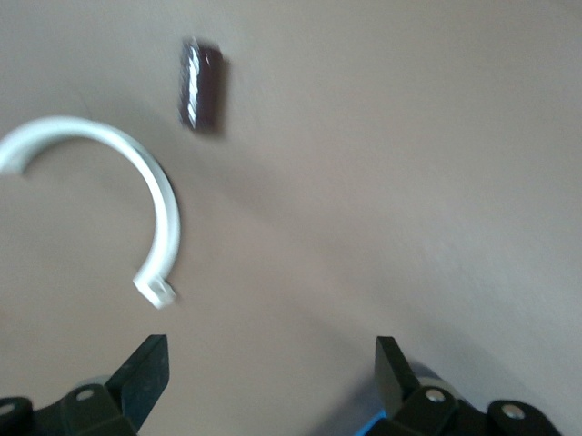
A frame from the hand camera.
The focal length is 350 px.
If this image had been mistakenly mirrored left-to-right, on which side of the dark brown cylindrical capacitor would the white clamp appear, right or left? Right.
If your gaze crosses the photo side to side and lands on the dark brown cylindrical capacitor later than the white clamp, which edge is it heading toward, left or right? Right.
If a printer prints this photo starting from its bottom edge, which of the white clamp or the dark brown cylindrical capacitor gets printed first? The white clamp.
